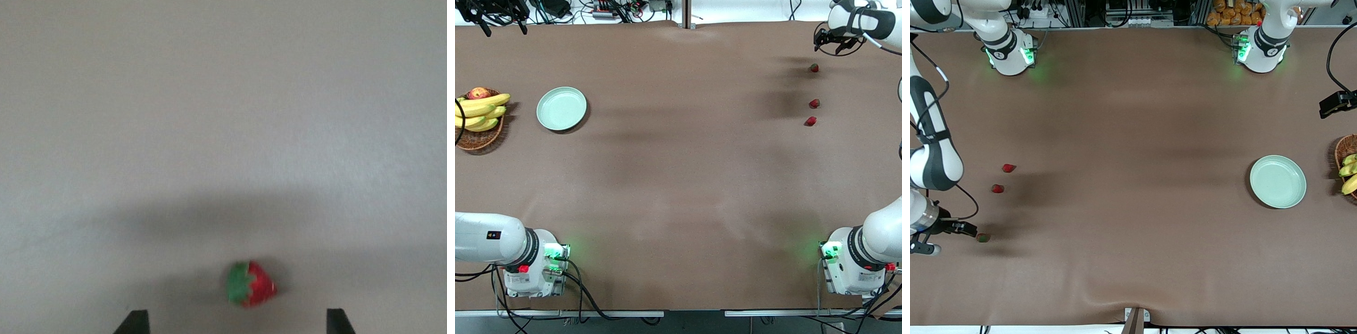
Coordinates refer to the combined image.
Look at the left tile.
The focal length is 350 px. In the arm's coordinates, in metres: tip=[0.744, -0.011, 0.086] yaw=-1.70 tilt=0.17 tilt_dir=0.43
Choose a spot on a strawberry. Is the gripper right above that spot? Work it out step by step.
Strawberry: pixel (250, 285)
Where the gripper would land: (256, 279)
Gap right in the picture ≈ -0.004 m
Gap up in the picture ≈ -0.003 m
Picture right, in the arm's axes = (cos(yaw), sin(yaw)) = (cos(-1.70), sin(-1.70)) = (-0.129, -0.992)
Picture up, in the arm's axes = (-sin(yaw), cos(yaw)) = (0.992, -0.129)
Move = gap right · picture right + gap up · picture up = -0.004 · (-0.129, -0.992) + (-0.003) · (0.992, -0.129) = (-0.002, 0.004) m
Target = tip + move = (0.744, -0.011) + (-0.002, 0.004) = (0.742, -0.007) m
Distance to move = √((-0.002)² + 0.004²) = 0.004 m
Lined up (within 0.02 m)? 0.004 < 0.02, so yes
